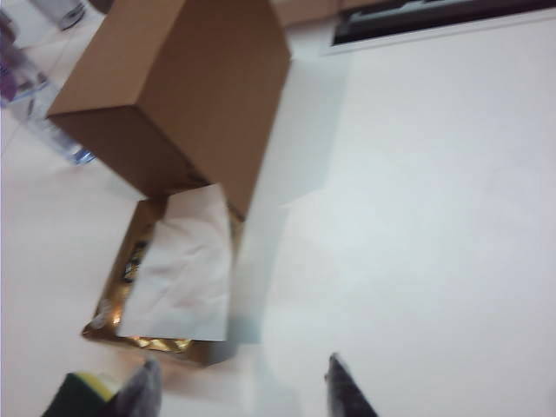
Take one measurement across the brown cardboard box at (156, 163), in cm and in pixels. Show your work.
Physical span ≈ 16.7 cm
Edges: (78, 141), (253, 190)
Apparent span = √((253 - 78)² + (190 - 141)²) = 182 px
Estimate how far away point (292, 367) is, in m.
0.323
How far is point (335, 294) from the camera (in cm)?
34.1
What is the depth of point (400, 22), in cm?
47.7
